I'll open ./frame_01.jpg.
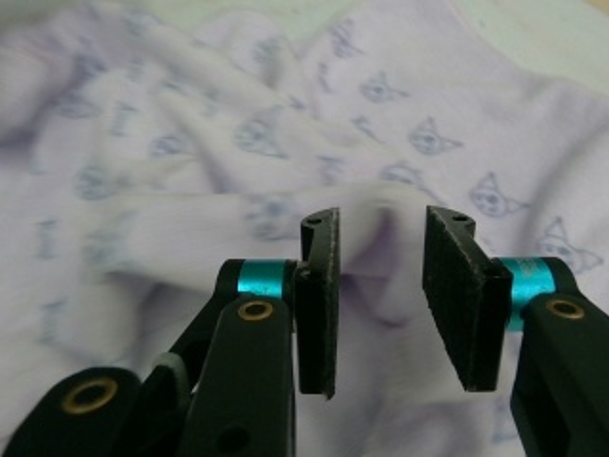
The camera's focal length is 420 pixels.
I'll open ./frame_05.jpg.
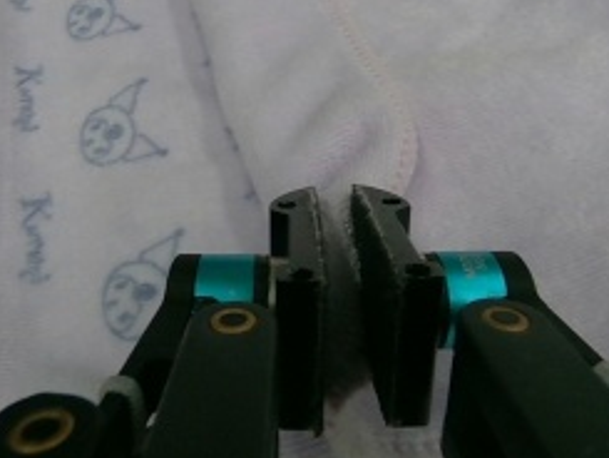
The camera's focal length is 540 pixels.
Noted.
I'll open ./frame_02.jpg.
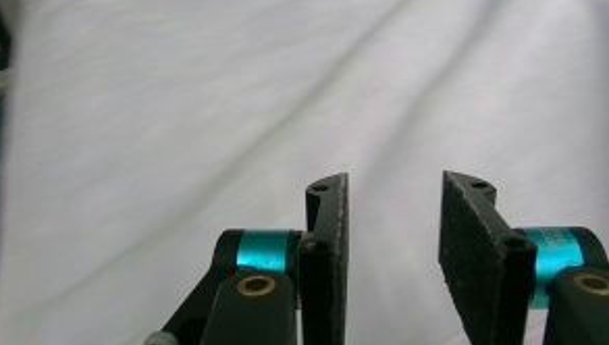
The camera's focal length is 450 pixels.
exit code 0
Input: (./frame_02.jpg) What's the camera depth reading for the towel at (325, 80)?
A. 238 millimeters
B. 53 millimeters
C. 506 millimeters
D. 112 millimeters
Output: A
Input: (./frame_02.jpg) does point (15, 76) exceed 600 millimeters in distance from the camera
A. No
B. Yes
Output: A
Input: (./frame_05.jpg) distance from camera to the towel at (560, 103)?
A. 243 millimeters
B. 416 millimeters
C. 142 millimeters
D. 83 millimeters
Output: C
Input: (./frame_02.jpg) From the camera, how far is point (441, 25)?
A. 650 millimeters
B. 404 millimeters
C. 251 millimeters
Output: C
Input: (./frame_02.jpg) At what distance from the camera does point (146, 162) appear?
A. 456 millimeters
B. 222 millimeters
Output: B
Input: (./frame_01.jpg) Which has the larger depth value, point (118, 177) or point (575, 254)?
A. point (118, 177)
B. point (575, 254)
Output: A
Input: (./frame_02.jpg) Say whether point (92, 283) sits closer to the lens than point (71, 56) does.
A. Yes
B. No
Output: A
